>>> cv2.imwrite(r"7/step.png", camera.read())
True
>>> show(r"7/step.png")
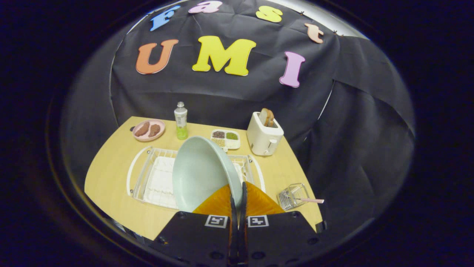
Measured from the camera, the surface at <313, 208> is 34.7 centimeters away.
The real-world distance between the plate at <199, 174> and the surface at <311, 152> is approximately 102.5 centimeters.
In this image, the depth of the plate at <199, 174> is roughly 20.4 centimeters.
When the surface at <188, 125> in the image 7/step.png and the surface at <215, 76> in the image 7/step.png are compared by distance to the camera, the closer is the surface at <215, 76> in the image 7/step.png.
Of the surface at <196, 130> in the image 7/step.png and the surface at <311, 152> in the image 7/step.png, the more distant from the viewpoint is the surface at <311, 152> in the image 7/step.png.
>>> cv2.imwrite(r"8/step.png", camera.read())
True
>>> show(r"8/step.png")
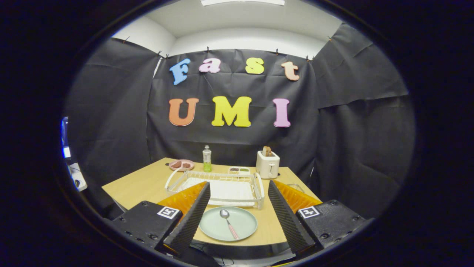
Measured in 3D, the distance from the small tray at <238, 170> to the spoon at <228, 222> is 53.7 centimeters.
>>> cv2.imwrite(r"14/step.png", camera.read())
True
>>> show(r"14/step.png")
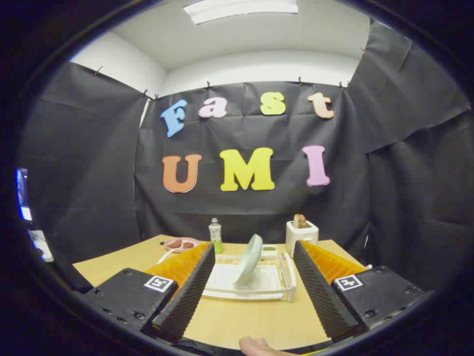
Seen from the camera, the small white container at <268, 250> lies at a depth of 73.0 centimeters.
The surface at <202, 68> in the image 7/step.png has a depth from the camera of 57.0 centimeters.
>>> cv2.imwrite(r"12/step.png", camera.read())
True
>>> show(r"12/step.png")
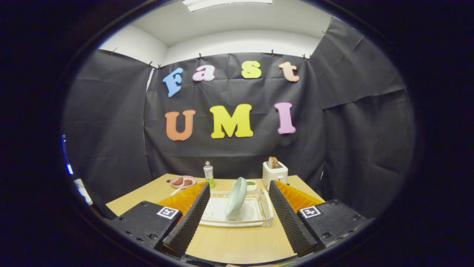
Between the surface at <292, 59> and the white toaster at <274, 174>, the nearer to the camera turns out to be the white toaster at <274, 174>.
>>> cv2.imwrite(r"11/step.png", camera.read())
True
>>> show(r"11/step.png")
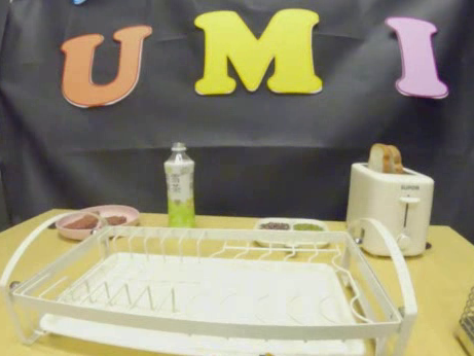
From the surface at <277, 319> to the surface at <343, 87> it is 73.2 centimeters.
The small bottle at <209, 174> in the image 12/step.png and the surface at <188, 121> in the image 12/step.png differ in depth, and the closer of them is the small bottle at <209, 174> in the image 12/step.png.
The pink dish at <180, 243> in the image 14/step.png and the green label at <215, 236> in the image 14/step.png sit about 24.3 centimeters from each other.
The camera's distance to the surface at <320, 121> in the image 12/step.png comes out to 93.7 centimeters.
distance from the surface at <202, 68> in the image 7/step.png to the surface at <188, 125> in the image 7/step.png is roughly 42.2 centimeters
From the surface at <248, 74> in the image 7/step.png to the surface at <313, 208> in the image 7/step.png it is 89.7 centimeters.
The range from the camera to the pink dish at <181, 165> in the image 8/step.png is 81.1 centimeters.
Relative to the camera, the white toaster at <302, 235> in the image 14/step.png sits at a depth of 58.6 centimeters.
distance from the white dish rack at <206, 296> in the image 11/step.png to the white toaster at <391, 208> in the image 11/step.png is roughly 35.0 centimeters
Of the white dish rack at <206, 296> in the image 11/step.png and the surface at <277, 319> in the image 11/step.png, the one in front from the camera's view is the surface at <277, 319> in the image 11/step.png.
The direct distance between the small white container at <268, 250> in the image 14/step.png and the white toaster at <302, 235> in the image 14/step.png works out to 24.1 centimeters.
